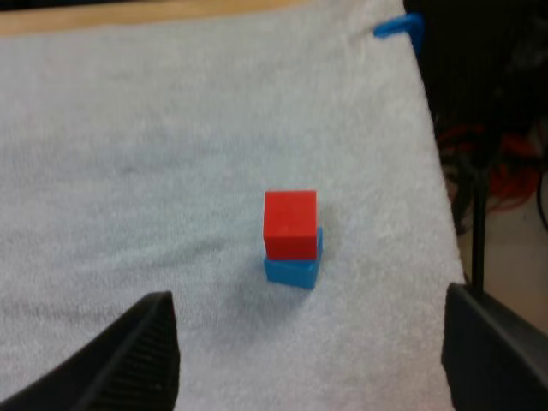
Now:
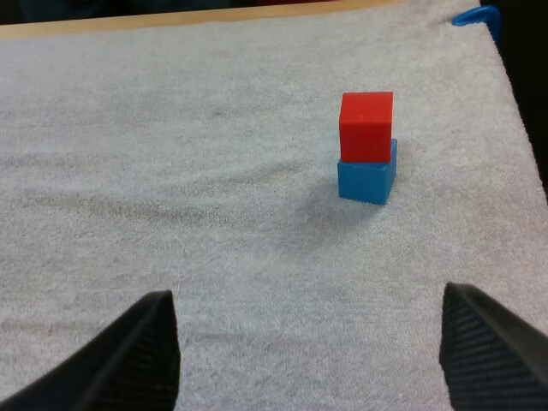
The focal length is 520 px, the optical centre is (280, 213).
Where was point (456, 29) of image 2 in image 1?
[378, 45]
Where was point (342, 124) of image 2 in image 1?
[266, 236]
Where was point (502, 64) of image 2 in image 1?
[424, 95]
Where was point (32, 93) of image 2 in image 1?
out of view
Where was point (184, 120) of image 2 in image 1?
[93, 178]
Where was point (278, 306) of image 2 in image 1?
out of view
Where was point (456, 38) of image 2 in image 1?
[378, 58]
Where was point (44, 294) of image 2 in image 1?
out of view
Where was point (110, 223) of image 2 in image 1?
[27, 329]
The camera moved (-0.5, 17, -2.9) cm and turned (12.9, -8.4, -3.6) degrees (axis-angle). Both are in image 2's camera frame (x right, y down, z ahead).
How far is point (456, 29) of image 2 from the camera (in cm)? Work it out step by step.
In image 1: (378, 45)
Lens distortion: small
Without the rotation = (378, 45) rotated by (-12.9, 8.4, 3.6) degrees = (460, 172)
Shift in y = 172 − 29 = 143 px
Pixels from centre = 172 − 213 = -41 px
Depth = (focal length × move down − pixels from centre × move ahead) / shift = (520 × 17 − (-41) × (-2.9)) / 143 = (8840 − 118.9) / 143 = 8721.1 / 143 = 61.0 cm
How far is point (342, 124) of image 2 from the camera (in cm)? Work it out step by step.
In image 1: (266, 236)
Lens distortion: small
Without the rotation = (266, 236) rotated by (-12.9, 8.4, 3.6) degrees = (338, 359)
Shift in y = 359 − 124 = 235 px
Pixels from centre = 359 − 213 = 146 px
Depth = (focal length × move down − pixels from centre × move ahead) / shift = (520 × 17 − 146 × (-2.9)) / 235 = (8840 − (-423.4)) / 235 = 9263.4 / 235 = 39.4 cm
